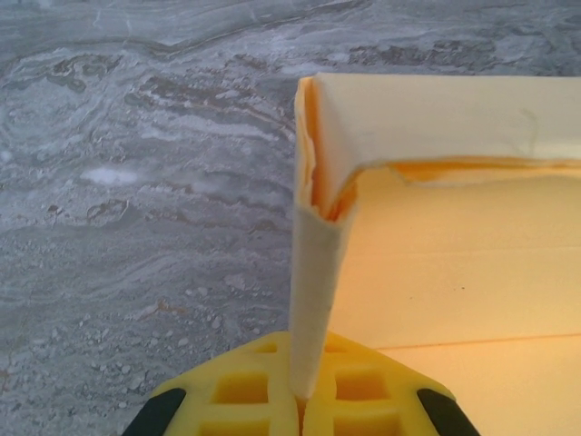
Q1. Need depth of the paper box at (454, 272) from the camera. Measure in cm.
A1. roughly 11cm

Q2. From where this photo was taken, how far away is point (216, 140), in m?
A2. roughly 0.22m

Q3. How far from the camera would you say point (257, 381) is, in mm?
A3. roughly 70mm

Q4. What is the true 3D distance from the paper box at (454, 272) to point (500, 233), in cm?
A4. roughly 2cm

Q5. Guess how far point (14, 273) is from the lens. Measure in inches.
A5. roughly 7in

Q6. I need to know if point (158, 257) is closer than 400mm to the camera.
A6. yes

